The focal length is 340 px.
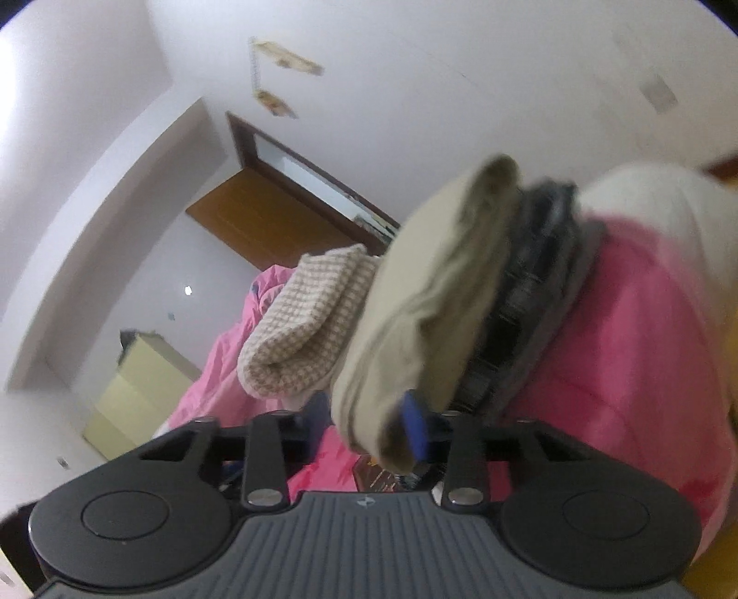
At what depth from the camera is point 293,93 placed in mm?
1427

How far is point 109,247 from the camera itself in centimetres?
232.7

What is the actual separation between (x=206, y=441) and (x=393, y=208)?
1.99 meters

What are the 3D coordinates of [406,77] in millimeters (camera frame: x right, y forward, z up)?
(139, 987, 835)

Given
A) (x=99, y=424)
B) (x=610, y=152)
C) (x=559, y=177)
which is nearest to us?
(x=610, y=152)

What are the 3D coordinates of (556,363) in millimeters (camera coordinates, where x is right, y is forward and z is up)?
(134, 217, -33)

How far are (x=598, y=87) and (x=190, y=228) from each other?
9.612 feet

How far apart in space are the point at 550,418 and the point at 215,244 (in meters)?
2.91

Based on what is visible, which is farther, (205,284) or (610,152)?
(205,284)

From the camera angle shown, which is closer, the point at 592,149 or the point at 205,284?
the point at 592,149

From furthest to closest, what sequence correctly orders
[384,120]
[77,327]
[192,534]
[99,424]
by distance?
1. [77,327]
2. [99,424]
3. [384,120]
4. [192,534]

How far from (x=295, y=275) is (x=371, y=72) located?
3.367ft

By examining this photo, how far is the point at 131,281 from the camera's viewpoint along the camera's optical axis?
2.48m

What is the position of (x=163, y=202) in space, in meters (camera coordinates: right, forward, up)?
(-1.746, 2.478, 0.988)

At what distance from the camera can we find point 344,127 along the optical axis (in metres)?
1.48

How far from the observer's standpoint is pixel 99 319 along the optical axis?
93.55 inches

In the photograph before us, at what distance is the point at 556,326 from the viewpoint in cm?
22.2

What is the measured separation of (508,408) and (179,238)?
9.865ft

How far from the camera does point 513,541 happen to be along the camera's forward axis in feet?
0.14

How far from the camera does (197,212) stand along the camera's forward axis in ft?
7.69

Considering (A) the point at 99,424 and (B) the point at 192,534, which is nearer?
(B) the point at 192,534

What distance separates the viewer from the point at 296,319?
0.44 m

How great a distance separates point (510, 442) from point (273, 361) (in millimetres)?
355
